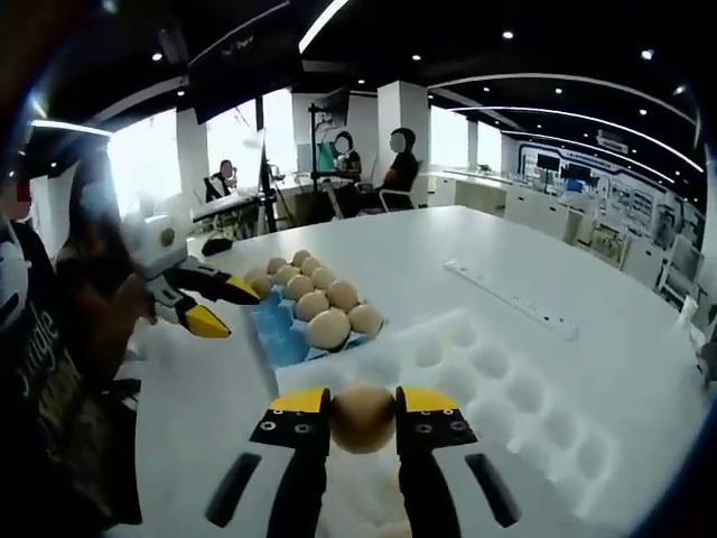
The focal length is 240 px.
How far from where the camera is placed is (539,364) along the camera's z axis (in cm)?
22.6

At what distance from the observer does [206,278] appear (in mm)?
244

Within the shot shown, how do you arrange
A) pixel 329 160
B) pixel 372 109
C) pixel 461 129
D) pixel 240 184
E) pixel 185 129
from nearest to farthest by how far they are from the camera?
pixel 240 184, pixel 329 160, pixel 185 129, pixel 372 109, pixel 461 129

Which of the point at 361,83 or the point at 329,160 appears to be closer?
the point at 329,160

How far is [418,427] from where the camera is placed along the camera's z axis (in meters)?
0.074

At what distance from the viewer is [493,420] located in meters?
0.150

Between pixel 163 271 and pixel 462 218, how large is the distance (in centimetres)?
92.6

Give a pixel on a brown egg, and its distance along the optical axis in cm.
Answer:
[362,418], 10.0 cm

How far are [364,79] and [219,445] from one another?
17.075 feet

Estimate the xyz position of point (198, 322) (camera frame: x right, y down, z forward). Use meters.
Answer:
(-0.160, 0.044, 0.188)

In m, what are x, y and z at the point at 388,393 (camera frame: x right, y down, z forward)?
(0.013, 0.060, 0.111)

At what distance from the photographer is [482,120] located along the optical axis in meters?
5.332

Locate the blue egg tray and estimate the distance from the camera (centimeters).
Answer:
[280,339], 26.0 centimeters

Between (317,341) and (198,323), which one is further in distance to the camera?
(317,341)

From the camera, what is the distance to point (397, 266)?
1.583 feet

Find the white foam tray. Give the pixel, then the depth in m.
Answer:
[504, 387], 0.178 m

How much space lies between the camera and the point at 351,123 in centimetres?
424.6

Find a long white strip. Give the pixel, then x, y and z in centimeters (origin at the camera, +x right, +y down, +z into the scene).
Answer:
[510,296], at (26.7, 3.4, 36.8)

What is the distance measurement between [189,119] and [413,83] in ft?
14.481

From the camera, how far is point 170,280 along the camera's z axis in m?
0.222

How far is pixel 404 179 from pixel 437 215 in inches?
52.46
